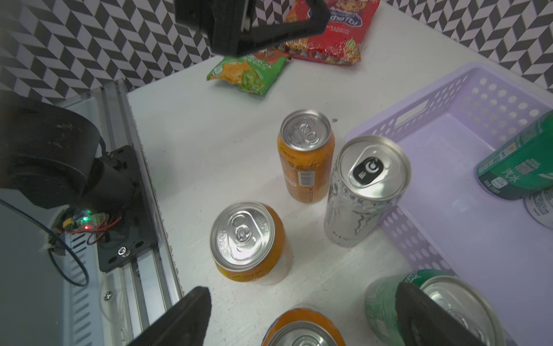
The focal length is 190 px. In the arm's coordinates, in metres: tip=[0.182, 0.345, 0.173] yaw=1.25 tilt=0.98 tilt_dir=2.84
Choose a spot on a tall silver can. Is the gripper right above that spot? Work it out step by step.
Tall silver can: at (359, 191)
Going straight down, the gripper lands at: (297, 296)
Offset right in the image ≈ 0.047 m
Offset up in the image ≈ 0.059 m
Image right, in the arm's axes = (cos(yaw), sin(yaw)) = (cos(1.25), sin(1.25)) = (0.315, 0.949)
Image up, in the arm's axes = (-sin(yaw), cos(yaw)) = (-0.949, 0.315)
Move = offset right × image right + offset up × image up = 0.047 × (0.315, 0.949) + 0.059 × (-0.949, 0.315) = (-0.041, 0.063) m
Goal = tip + move = (0.182, 0.345) + (-0.041, 0.063) = (0.141, 0.408) m
Distance to move = √((-0.041)² + 0.063²) = 0.075 m
Lined up (within 0.02 m)? 0.075 ≥ 0.02, so no
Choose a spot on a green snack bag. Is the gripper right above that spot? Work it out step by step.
Green snack bag: at (248, 72)
Going straight down, the gripper lands at: (297, 296)
Offset right in the image ≈ -0.087 m
Offset up in the image ≈ 0.345 m
Image right, in the arm's axes = (cos(yaw), sin(yaw)) = (cos(1.25), sin(1.25)) = (0.315, 0.949)
Image up, in the arm's axes = (-sin(yaw), cos(yaw)) = (-0.949, 0.315)
Move = offset right × image right + offset up × image up = -0.087 × (0.315, 0.949) + 0.345 × (-0.949, 0.315) = (-0.355, 0.026) m
Goal = tip + move = (0.182, 0.345) + (-0.355, 0.026) = (-0.173, 0.371) m
Distance to move = √((-0.355)² + 0.026²) = 0.356 m
Lined up (within 0.02 m)? 0.356 ≥ 0.02, so no
